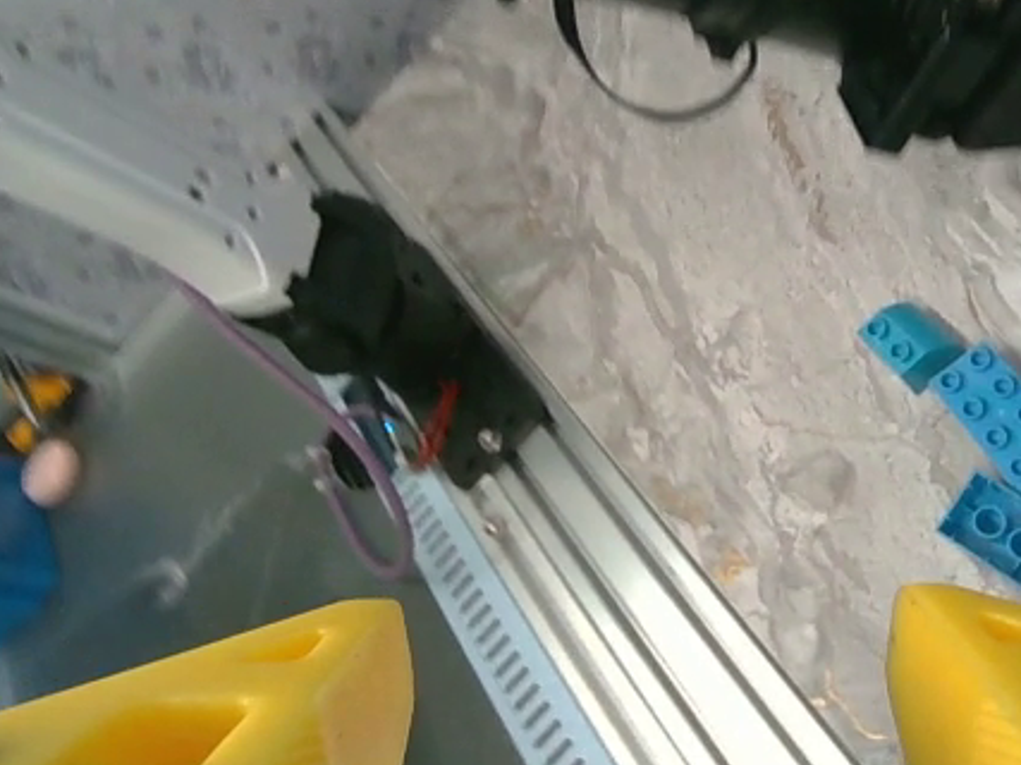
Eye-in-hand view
> If the gripper ignored the item closer to the image's top edge, which of the small blue brick at pixel (1003, 529) or the light blue lego at pixel (912, 345) would it pick?
the small blue brick
> After a left-right mirror of this image, would the light blue lego at pixel (912, 345) sit in the right or left half?
left
